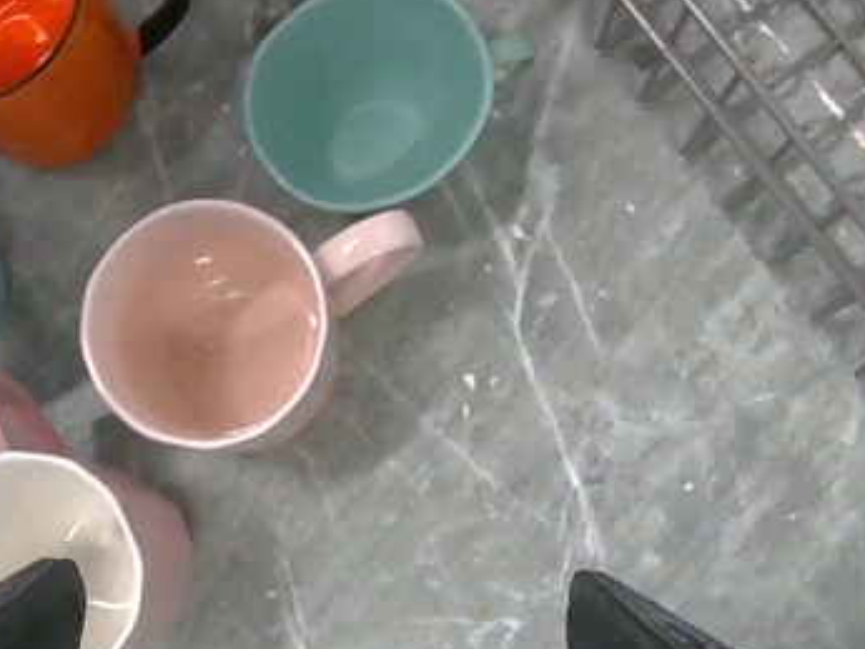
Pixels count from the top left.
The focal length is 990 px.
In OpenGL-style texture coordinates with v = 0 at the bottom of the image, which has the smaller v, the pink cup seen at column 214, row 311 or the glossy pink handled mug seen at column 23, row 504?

the glossy pink handled mug

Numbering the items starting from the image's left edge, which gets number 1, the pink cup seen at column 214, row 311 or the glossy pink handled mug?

the glossy pink handled mug

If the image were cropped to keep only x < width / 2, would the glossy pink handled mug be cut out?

no

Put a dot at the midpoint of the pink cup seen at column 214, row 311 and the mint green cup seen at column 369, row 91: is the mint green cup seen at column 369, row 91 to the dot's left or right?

right

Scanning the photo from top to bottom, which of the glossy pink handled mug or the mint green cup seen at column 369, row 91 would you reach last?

the glossy pink handled mug

